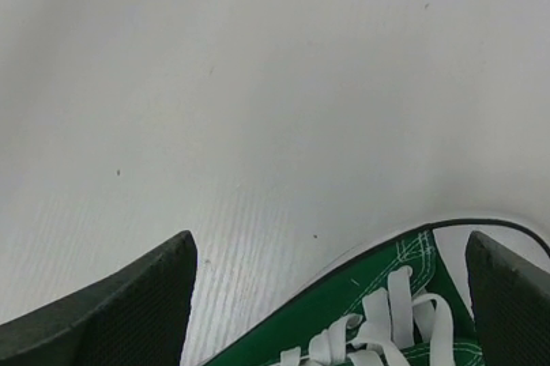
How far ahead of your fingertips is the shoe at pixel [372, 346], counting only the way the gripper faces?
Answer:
1.5 centimeters
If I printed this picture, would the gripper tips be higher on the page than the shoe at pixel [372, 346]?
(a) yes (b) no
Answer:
(a)
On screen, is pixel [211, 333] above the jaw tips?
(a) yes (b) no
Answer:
(b)
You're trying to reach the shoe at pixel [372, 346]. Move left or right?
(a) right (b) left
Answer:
(a)
